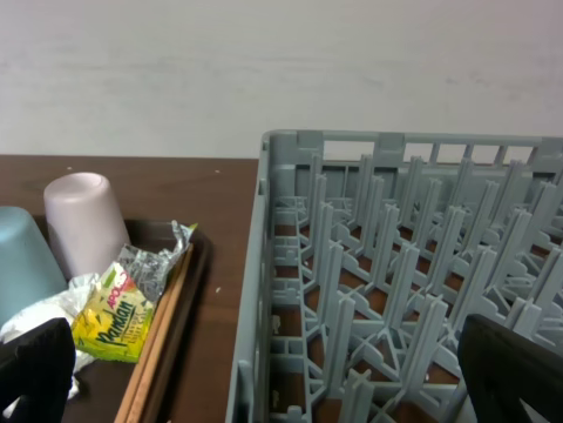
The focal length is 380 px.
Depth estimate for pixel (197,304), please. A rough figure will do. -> 34 cm
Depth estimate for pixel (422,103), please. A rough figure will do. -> 58 cm
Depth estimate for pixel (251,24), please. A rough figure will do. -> 52 cm
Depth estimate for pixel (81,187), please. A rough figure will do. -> 33 cm
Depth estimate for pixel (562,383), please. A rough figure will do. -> 6 cm
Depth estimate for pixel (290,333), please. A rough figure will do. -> 31 cm
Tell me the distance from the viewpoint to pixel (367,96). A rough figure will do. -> 57 cm
